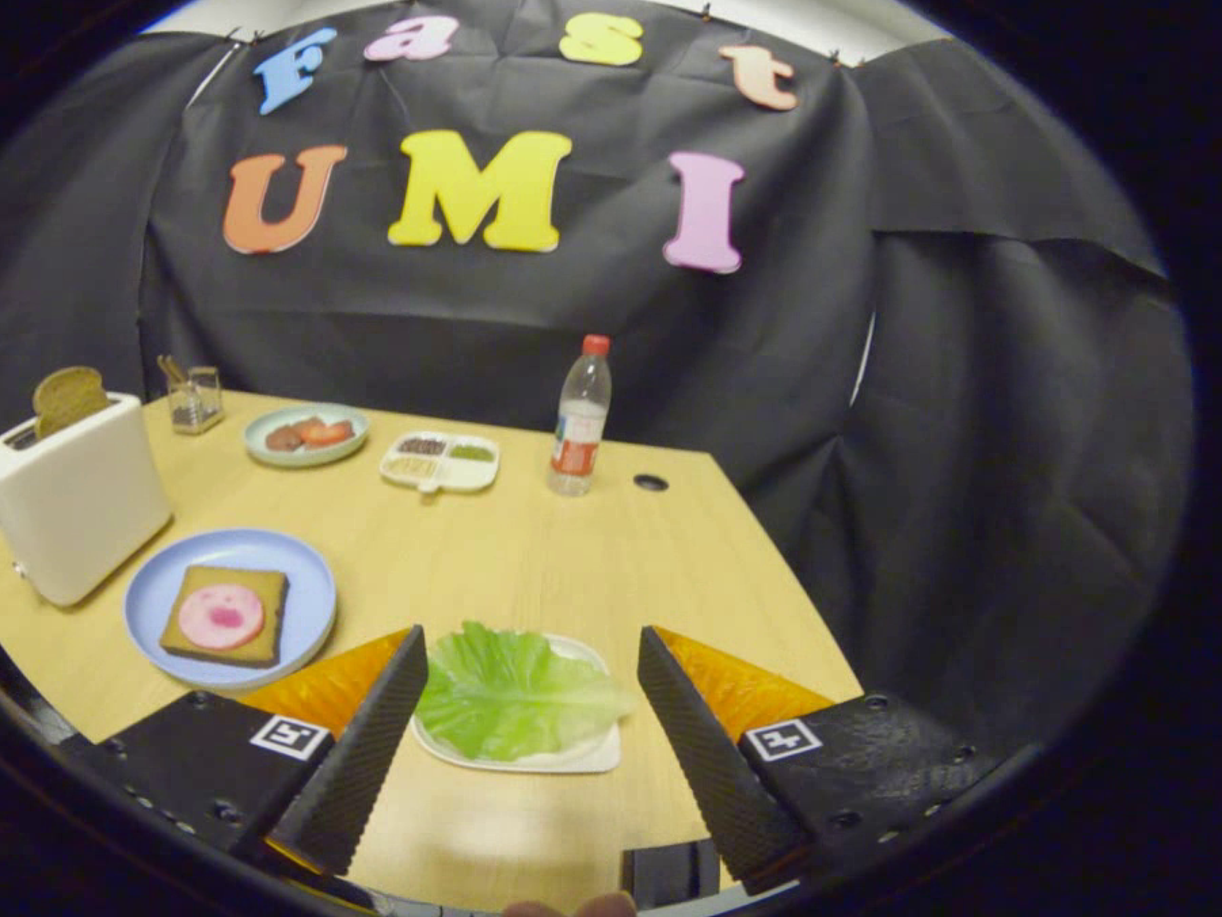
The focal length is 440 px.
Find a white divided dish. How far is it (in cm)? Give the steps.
Location: (422, 470)
Opposite edges: (381, 462), (499, 462)
Span in pixels = 499 - 381 = 118 px
True span ≈ 17.1 cm
Depth = focal length * true span / span in pixels = 440 * 17.1 / 118 = 63.8 cm
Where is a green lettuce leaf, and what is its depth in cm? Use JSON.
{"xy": [518, 700], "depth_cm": 23.6}
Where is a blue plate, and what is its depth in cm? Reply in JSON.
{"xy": [229, 548], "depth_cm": 33.0}
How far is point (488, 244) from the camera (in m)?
0.789
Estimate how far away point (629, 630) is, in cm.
35.5
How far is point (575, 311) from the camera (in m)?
0.840
